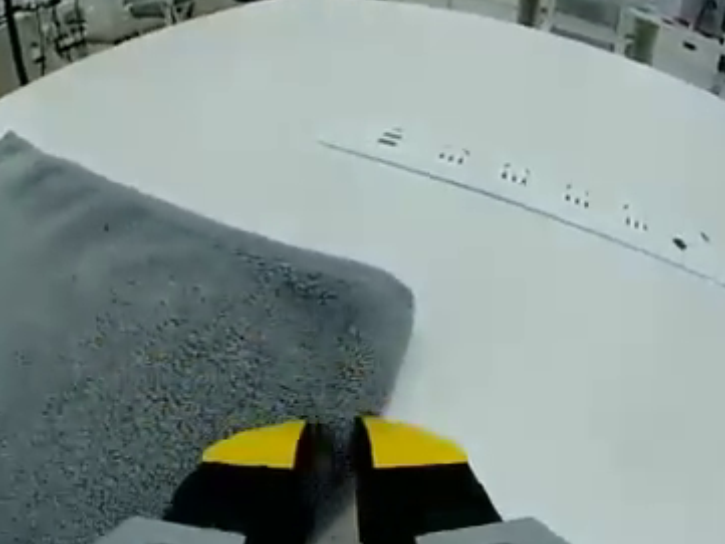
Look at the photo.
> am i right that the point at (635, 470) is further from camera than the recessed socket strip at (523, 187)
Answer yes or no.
no
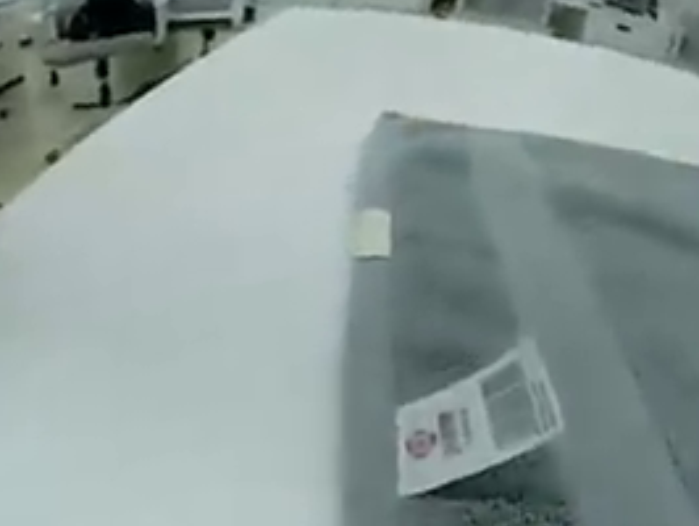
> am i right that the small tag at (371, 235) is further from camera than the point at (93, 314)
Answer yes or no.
yes
